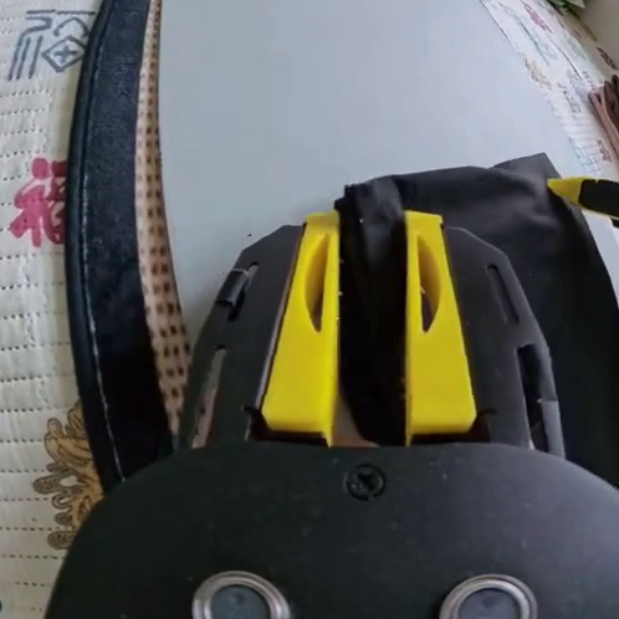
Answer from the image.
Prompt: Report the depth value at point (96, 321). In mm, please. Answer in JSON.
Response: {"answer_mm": 212}

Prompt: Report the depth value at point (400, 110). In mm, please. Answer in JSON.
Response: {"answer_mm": 319}

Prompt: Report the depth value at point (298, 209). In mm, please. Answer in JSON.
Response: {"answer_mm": 261}

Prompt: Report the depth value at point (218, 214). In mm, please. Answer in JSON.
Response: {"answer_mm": 242}

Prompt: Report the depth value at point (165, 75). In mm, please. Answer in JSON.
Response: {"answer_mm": 244}

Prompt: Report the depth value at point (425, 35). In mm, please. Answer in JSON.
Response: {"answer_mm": 380}

